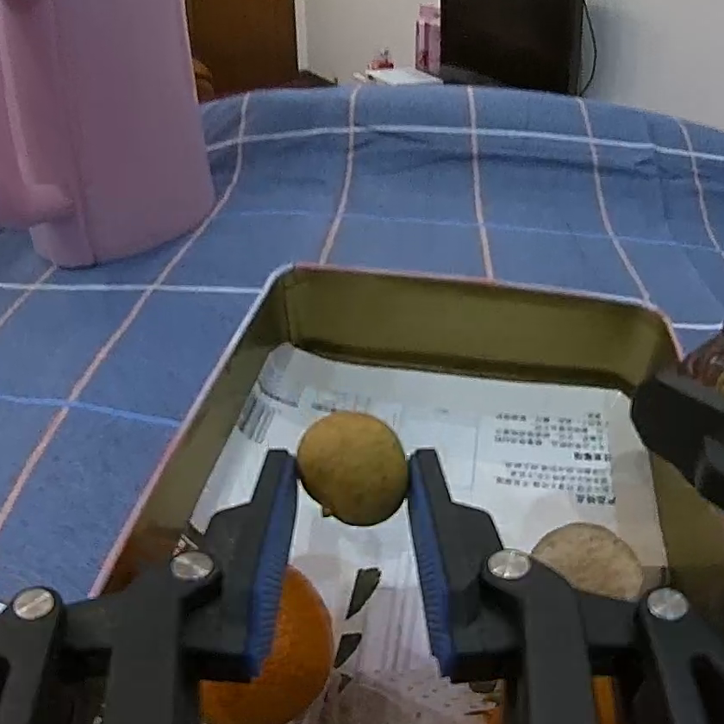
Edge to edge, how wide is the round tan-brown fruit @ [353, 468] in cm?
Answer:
Around 2.3 cm across.
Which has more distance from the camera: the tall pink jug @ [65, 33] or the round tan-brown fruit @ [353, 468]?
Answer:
The tall pink jug is more distant.
